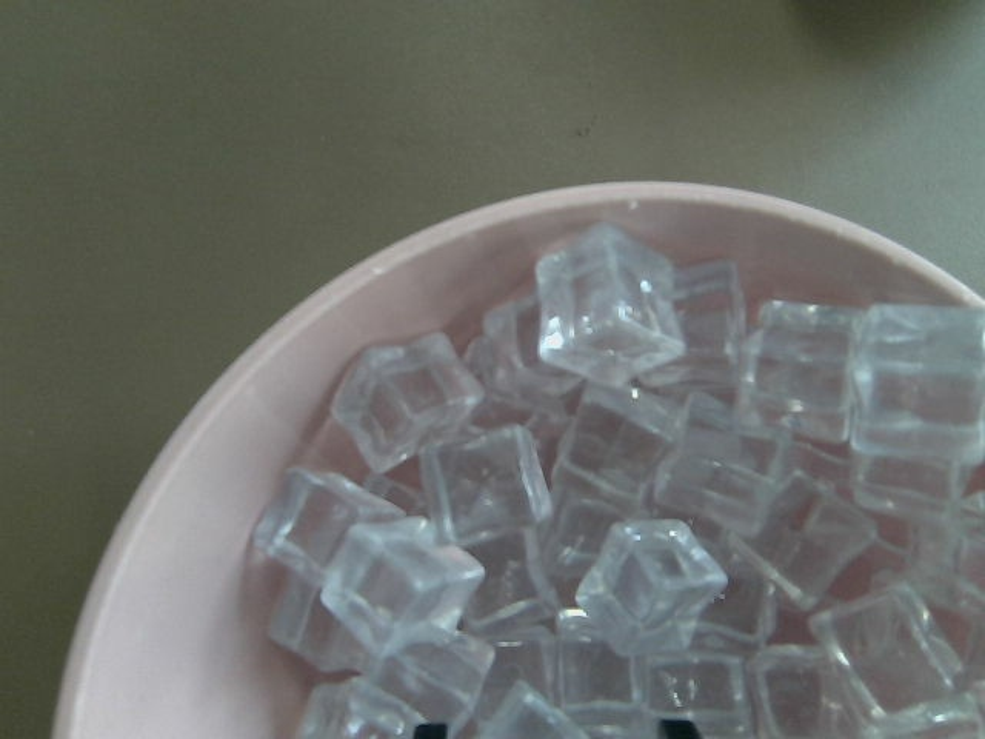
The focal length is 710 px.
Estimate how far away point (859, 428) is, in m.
0.142
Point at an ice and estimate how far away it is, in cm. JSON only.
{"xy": [614, 308], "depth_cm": 13.3}
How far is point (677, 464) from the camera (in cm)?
16.1
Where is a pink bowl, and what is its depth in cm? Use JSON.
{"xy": [202, 508], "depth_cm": 13.1}
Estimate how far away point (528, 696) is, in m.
0.165
